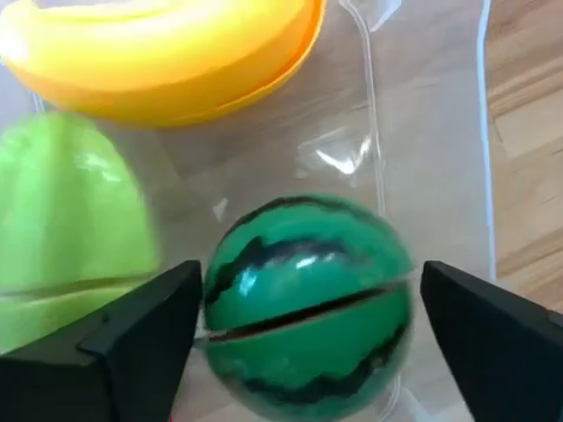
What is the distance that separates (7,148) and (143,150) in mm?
45

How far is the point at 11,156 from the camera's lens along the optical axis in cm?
9.6

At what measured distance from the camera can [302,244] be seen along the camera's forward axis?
86 mm

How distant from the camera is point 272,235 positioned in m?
0.090

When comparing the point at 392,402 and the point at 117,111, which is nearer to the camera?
the point at 117,111

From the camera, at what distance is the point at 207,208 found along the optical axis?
0.141 metres

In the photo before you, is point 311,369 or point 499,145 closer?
point 311,369

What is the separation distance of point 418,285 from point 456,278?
0.059 m

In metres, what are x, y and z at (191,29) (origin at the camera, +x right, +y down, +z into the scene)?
(-0.023, -0.046, 0.096)

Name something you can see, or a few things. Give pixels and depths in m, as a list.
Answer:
- round dark green toy melon (306, 306): 0.083 m

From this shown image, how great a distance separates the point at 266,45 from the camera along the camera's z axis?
102 mm

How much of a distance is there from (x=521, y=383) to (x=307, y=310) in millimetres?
43

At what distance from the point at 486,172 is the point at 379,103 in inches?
2.00

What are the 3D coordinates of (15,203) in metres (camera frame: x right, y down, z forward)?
(-0.065, -0.002, 0.093)

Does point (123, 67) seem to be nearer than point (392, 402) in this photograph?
Yes

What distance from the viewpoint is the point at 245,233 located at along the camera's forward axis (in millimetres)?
94

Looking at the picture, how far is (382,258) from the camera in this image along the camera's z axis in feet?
0.296

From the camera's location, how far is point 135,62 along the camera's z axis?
96mm
